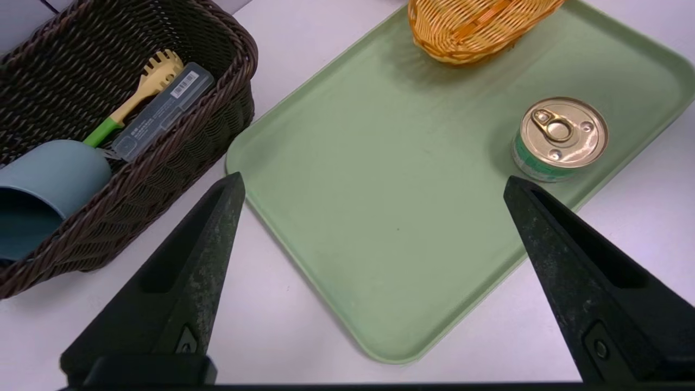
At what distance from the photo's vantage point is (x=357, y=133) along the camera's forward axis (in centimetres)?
35.2

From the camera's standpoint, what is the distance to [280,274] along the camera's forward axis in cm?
31.9

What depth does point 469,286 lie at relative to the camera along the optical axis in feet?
0.940

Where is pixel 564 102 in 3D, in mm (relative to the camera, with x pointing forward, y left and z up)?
(289, -181, 79)

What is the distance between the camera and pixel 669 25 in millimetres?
336

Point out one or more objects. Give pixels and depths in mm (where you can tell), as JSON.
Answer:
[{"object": "yellow-green fork", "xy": [142, 90], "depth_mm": 383}, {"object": "blue cup", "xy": [49, 180], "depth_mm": 271}, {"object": "clear case", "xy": [163, 111]}]

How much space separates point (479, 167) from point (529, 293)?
4.51 inches

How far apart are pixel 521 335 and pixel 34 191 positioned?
1.251 ft

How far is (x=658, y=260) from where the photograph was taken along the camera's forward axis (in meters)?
0.270

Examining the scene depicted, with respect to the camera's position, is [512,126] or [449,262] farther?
[512,126]

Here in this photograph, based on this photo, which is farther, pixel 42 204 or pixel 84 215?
pixel 42 204

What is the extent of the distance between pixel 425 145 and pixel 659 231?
20.0cm

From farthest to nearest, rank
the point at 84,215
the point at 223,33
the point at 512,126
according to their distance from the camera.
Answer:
the point at 512,126 → the point at 223,33 → the point at 84,215

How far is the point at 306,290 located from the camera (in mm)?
310

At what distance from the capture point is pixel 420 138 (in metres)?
0.339

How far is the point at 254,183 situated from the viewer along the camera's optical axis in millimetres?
352

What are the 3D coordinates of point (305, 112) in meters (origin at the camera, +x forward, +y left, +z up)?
(0.372, 0.044, 0.090)

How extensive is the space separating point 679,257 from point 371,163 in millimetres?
257
